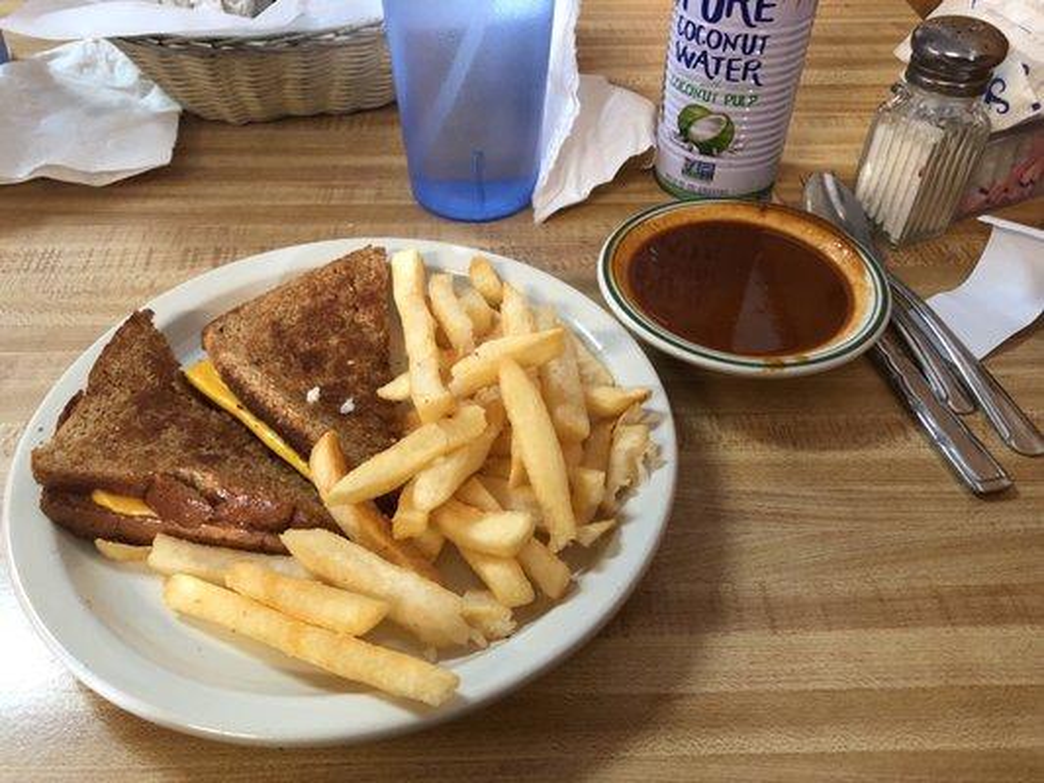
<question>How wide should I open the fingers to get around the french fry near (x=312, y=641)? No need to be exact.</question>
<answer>Maybe 0.01 meters.</answer>
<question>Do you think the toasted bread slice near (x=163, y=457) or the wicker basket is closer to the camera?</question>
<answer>The toasted bread slice is closest.</answer>
